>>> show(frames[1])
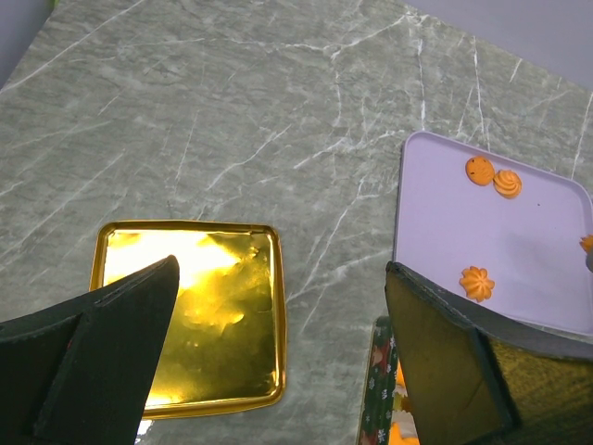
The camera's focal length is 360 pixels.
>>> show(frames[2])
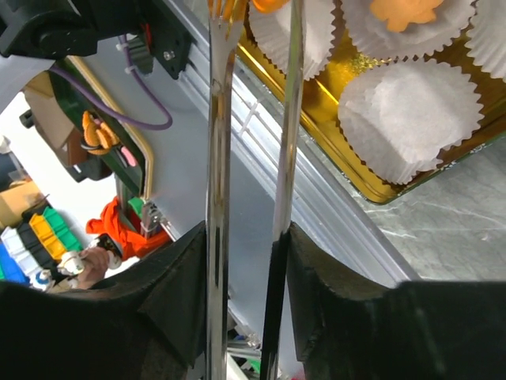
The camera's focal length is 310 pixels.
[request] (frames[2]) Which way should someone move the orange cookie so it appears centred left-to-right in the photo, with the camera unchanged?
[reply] left
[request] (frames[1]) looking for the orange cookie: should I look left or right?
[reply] right
